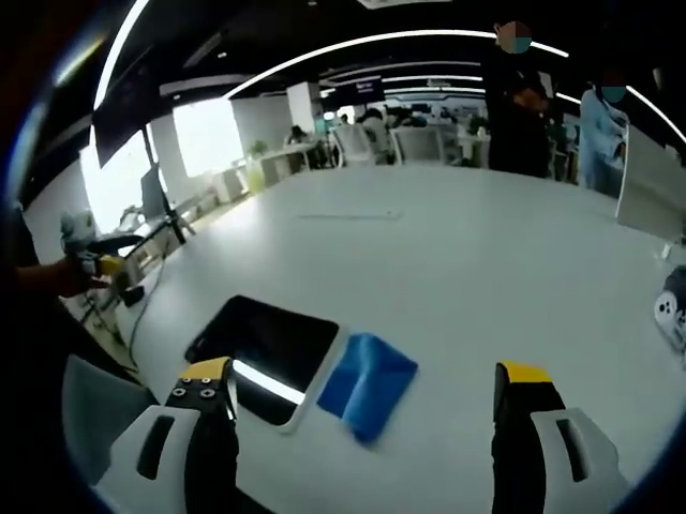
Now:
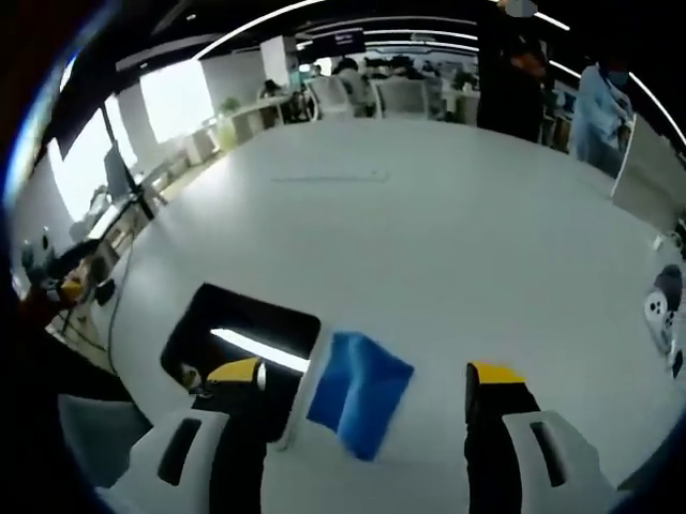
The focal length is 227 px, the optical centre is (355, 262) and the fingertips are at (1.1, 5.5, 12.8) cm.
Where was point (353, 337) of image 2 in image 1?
[364, 337]
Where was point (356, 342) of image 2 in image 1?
[366, 341]
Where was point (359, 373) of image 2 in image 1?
[367, 364]
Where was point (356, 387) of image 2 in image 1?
[364, 375]
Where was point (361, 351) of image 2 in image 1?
[370, 349]
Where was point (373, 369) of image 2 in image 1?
[380, 361]
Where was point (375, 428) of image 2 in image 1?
[378, 413]
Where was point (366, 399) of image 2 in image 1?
[371, 386]
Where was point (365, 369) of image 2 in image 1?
[373, 361]
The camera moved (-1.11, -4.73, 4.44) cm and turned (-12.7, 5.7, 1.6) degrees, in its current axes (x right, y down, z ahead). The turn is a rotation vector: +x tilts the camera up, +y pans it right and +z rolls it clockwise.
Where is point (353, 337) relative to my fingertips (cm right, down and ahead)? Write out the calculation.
Match in image 1: (364, 337)
Lens distortion: small
With the camera's turn undone = (364, 337) rotated by (12.7, -5.7, -1.6) degrees = (343, 284)
Disparity in y = 284 - 337 = -53 px
Pixels from centre = 284 - 262 = 22 px
Depth = (focal length * move down - pixels from centre * move ahead) / disparity = (227 * (-4.73) - 22 * 4.44) / (-53) = (-1073.71 - 97.68) / (-53) = -1171.39 / (-53) = 22.1 cm
Right of the camera: about -0.2 cm
Down from the camera: about 7.7 cm
From the fingertips = (right, down, depth) - fingertips = (-0.2, 7.7, 22.1) - (1.1, 5.5, 12.8) = (-1.3, 2.2, 9.3) cm
Between the fingers? no
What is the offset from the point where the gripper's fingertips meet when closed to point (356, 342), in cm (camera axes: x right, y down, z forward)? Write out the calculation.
Match in image 1: (366, 341)
Lens distortion: small
With the camera's turn undone = (366, 341) rotated by (12.7, -5.7, -1.6) degrees = (345, 288)
Disparity in y = 288 - 342 = -54 px
Pixels from centre = 288 - 262 = 26 px
Depth = (focal length * move down - pixels from centre * move ahead) / disparity = (227 * (-4.73) - 26 * 4.44) / (-54) = (-1073.71 - 115.44) / (-54) = -1189.15 / (-54) = 22.0 cm
Right of the camera: about 0.1 cm
Down from the camera: about 8.1 cm
From the fingertips = (right, down, depth) - fingertips = (0.1, 8.1, 22.0) - (1.1, 5.5, 12.8) = (-1.0, 2.6, 9.2) cm
Between the fingers? no
